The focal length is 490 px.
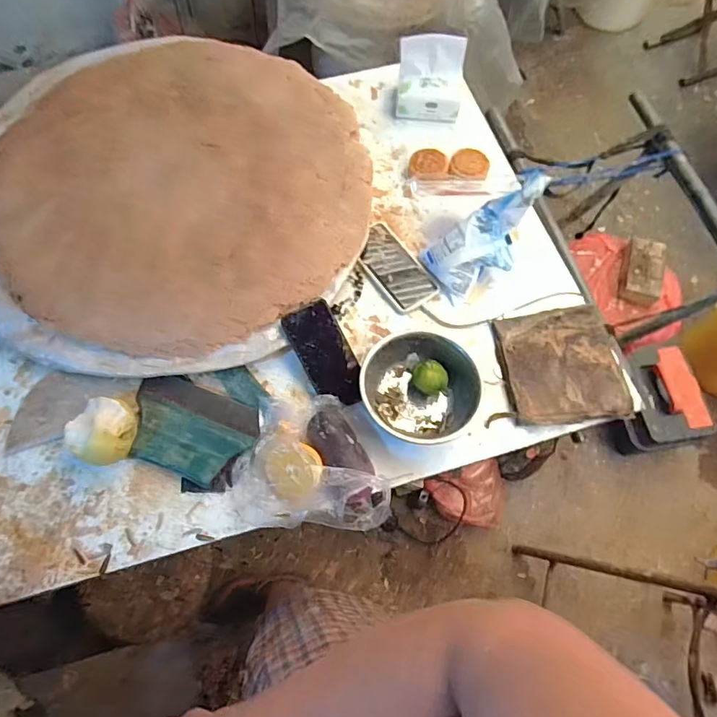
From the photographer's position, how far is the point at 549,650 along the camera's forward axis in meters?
0.248

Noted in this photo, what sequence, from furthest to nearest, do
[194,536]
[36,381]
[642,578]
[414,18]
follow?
[414,18] > [642,578] > [36,381] > [194,536]

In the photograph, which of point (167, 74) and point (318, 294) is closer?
point (318, 294)

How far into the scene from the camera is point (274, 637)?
26.62 inches

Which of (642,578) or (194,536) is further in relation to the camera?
(642,578)

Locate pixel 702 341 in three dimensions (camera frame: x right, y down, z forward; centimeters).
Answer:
(100.6, -4.6, 147.1)

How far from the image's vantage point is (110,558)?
0.606 metres

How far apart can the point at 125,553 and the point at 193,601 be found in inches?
18.14

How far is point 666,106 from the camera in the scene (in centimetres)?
204.7

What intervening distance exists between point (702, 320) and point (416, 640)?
1.554 m

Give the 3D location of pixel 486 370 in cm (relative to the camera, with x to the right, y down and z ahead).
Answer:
(19.5, 2.0, 75.3)

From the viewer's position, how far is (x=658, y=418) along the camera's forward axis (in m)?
1.311

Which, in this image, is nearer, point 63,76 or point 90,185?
point 90,185

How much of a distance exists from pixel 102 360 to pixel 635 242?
113.0 cm

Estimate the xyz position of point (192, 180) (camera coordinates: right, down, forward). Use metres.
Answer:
(-0.265, -0.280, 0.776)

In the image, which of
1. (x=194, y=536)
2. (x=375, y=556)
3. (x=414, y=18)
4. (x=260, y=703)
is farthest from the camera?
(x=414, y=18)

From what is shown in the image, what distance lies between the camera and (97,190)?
0.765 metres

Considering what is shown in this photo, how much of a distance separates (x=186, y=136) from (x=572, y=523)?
4.279 feet

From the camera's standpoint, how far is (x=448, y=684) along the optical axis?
275 mm

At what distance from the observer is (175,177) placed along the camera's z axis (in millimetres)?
776

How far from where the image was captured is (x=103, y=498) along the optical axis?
642 millimetres

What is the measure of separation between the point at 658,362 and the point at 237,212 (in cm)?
118.3

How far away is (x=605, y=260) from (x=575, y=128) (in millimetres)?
1115
